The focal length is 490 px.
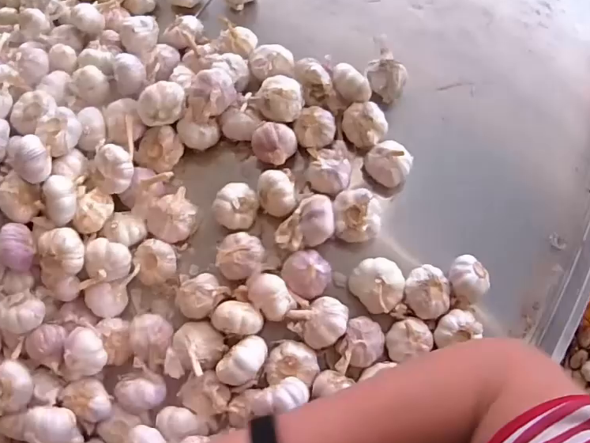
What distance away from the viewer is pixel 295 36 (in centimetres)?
62.7

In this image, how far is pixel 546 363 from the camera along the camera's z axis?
10.78 inches

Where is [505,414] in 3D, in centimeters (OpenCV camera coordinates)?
(13.4, 11.0, 25.7)

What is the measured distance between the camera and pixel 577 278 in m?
0.510

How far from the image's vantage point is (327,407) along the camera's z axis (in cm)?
28.7

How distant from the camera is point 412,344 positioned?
1.576 ft

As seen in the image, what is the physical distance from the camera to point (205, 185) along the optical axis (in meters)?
0.581

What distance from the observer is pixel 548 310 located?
510mm

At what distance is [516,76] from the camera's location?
1.974 ft

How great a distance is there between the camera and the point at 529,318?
519 mm
